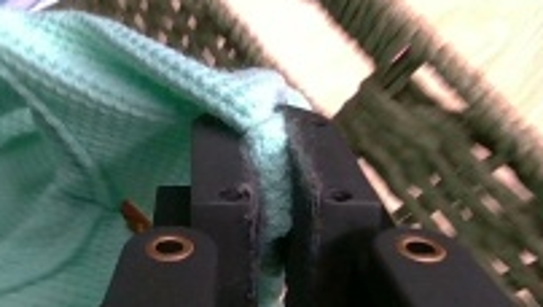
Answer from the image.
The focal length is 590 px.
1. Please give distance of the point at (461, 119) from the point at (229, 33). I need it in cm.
7.8 centimeters
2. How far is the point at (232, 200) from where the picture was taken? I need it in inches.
3.2 inches
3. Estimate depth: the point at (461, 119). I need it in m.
0.138 meters
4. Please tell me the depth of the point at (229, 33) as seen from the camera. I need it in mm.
183 millimeters
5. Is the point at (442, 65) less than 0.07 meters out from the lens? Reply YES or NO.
NO
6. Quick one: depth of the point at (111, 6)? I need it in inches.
8.9 inches
